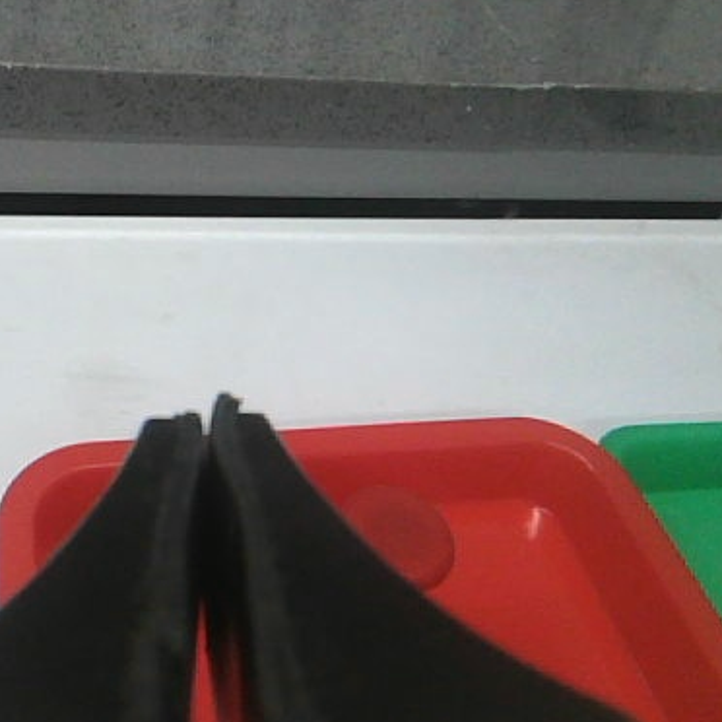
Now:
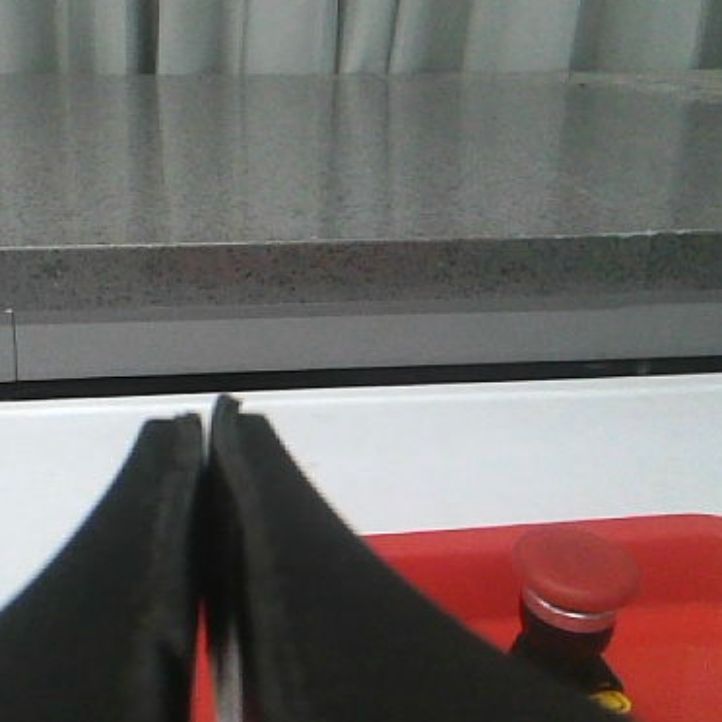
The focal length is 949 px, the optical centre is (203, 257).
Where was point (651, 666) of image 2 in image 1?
[455, 564]
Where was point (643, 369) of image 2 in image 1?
[511, 212]
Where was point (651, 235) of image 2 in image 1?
[548, 88]
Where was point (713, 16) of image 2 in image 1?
out of view
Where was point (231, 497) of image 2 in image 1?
on the gripper
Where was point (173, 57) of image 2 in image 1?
out of view
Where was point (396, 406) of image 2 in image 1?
[264, 245]
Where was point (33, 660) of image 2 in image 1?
on the gripper
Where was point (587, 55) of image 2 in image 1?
out of view
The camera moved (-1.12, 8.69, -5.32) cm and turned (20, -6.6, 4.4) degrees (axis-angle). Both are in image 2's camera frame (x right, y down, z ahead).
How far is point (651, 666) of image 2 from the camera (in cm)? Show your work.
In image 1: (455, 564)
Lens distortion: small
Corrected for the turn = (455, 564) rotated by (-20, 6.6, -4.4) degrees = (688, 990)
Parallax in y = 990 - 666 = 324 px
Pixels from centre = 990 - 257 = 733 px
Depth = (focal length × move down - pixels from centre × move ahead) / parallax = (949 × 8.69 - 733 × (-5.32)) / 324 = (8246.81 - (-3899.56)) / 324 = 12146.37 / 324 = 37.5 cm
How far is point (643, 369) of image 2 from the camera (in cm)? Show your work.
In image 1: (511, 212)
Lens distortion: small
Corrected for the turn = (511, 212) rotated by (-20, 6.6, -4.4) degrees = (663, 527)
Parallax in y = 527 - 369 = 158 px
Pixels from centre = 527 - 257 = 270 px
Depth = (focal length × move down - pixels from centre × move ahead) / parallax = (949 × 8.69 - 270 × (-5.32)) / 158 = (8246.81 - (-1436.4)) / 158 = 9683.21 / 158 = 61.3 cm
